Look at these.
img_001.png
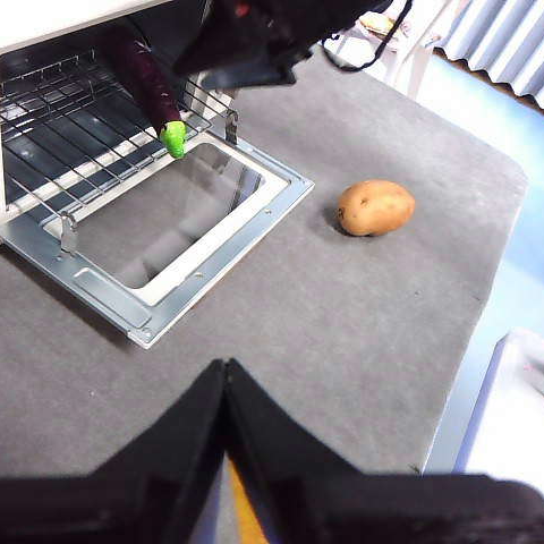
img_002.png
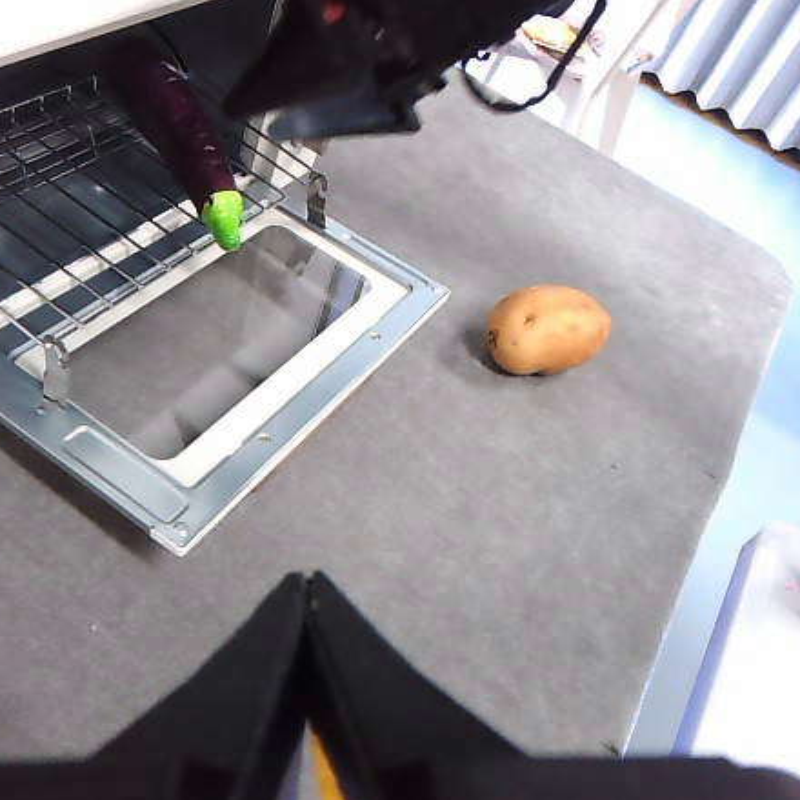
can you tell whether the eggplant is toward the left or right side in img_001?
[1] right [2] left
2
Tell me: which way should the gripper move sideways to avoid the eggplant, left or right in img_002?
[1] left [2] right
2
